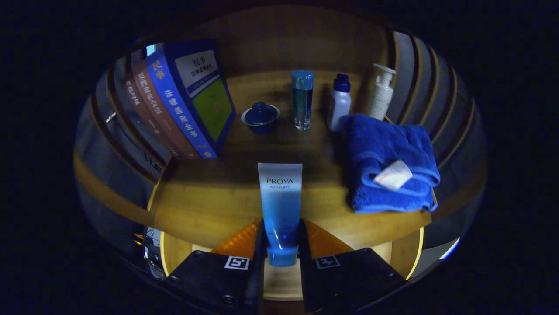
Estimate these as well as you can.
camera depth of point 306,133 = 27 cm.
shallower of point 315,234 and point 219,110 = Point 315,234.
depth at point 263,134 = 28 cm.
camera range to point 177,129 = 19 cm.
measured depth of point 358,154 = 14 cm.
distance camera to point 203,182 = 22 cm.
